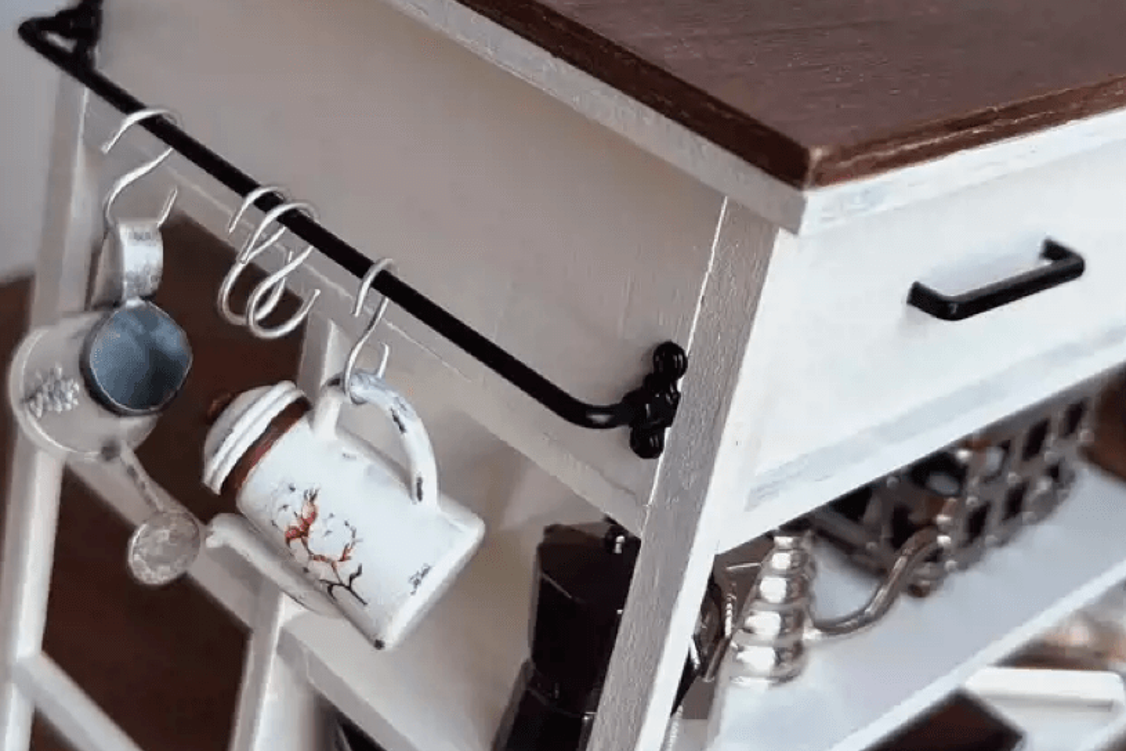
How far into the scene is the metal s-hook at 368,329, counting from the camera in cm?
21.6 centimeters.
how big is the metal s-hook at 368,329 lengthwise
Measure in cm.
1.2 centimeters.
